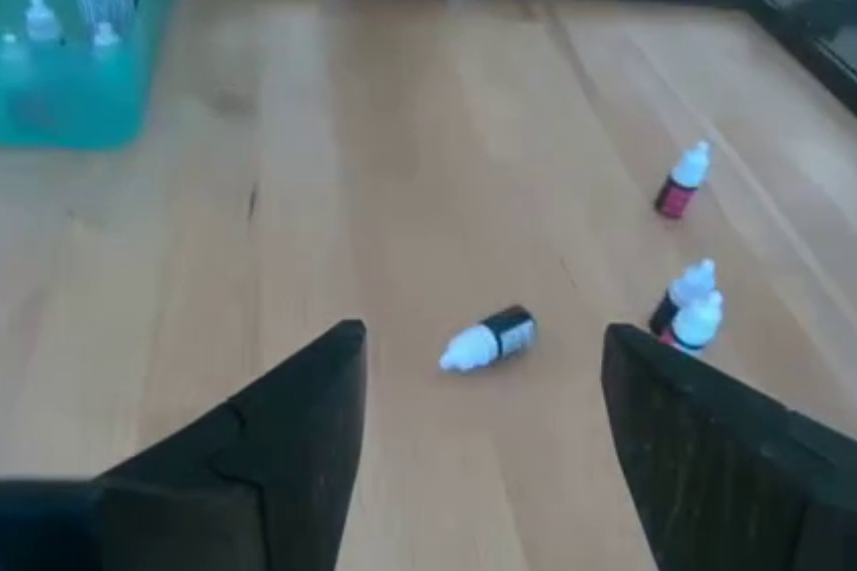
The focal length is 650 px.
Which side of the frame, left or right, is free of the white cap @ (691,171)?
left
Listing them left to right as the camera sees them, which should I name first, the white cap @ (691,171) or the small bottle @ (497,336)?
the small bottle
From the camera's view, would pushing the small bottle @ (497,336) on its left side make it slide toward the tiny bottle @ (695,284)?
yes
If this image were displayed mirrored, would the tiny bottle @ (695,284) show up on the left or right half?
left
